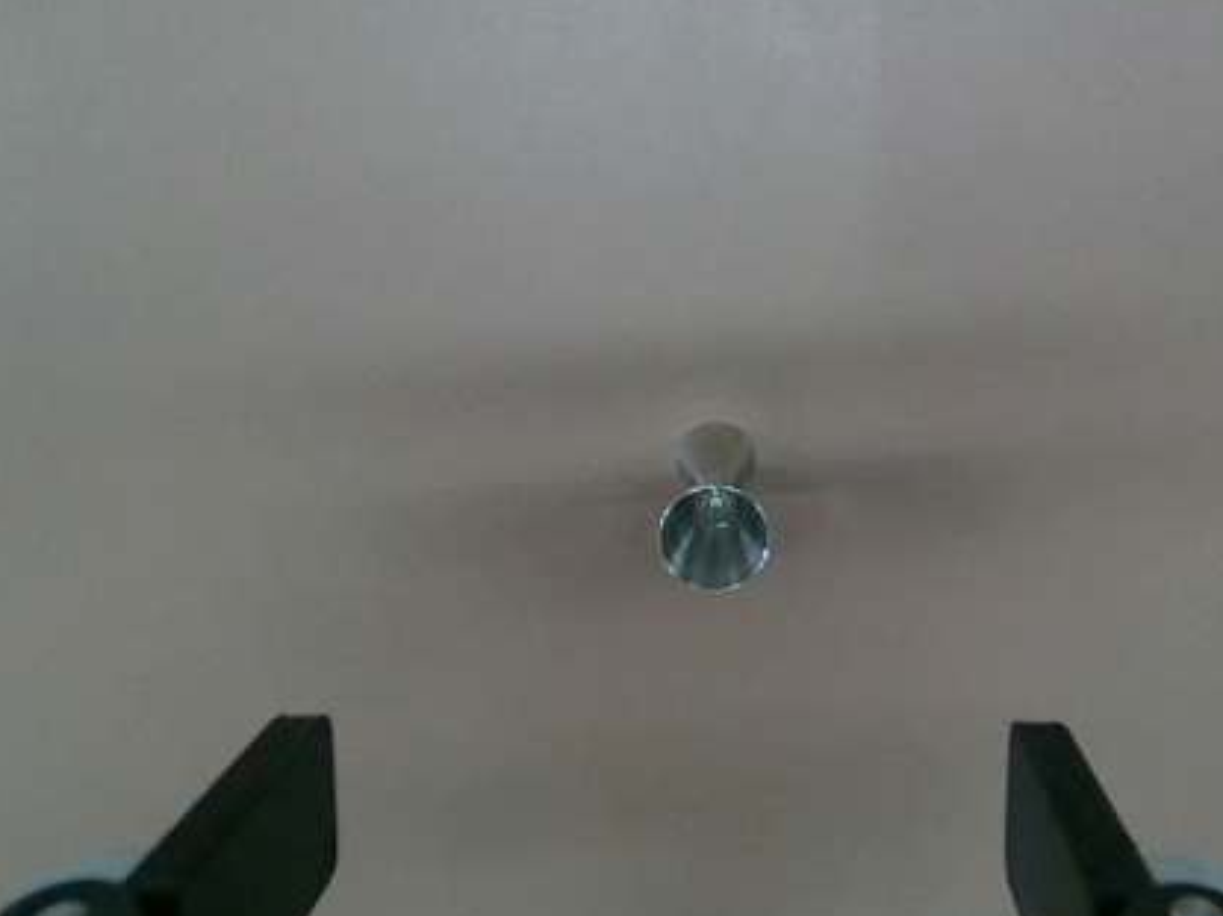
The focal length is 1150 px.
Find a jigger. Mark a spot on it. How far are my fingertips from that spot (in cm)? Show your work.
Where the fingertips would meet: pixel (677, 738), depth ≈ 16.4 cm
Jigger: pixel (717, 531), depth ≈ 48.8 cm
Ahead = object depth - fingertip depth = 48.8 - 16.4 = 32.4 cm
Right of the fingertips ≈ -0.3 cm
Down from the fingertips ≈ 3.4 cm
Straight-line distance = sqrt(ahead^2 + right^2 + down^2) = sqrt(32.4^2 + (-0.3)^2 + 3.4^2) = 32.6 cm
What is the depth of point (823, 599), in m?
0.61
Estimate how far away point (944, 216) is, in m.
0.58
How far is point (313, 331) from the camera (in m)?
0.58
